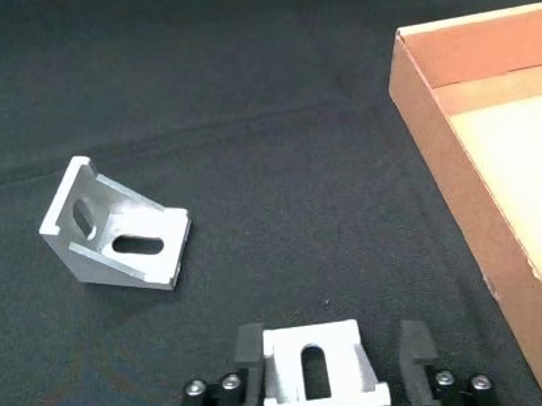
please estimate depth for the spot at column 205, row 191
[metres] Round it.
Maybe 0.24 m.

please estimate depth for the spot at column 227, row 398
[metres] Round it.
Maybe 0.13 m.

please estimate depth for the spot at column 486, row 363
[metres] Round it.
Maybe 0.19 m.

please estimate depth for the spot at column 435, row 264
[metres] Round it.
Maybe 0.21 m.

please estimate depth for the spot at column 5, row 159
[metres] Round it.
Maybe 0.26 m.

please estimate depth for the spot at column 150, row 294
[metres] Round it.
Maybe 0.22 m.

